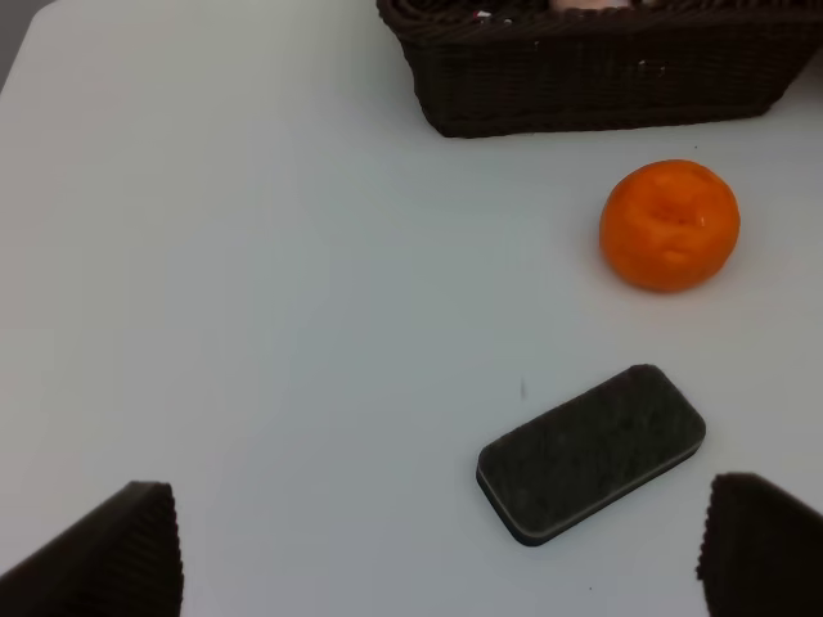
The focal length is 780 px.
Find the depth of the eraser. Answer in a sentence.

It's about 37.8 cm away.

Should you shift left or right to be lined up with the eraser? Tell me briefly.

Easy: right.

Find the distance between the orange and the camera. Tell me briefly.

Estimated at 42.0 cm.

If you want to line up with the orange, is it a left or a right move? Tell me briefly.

Right.

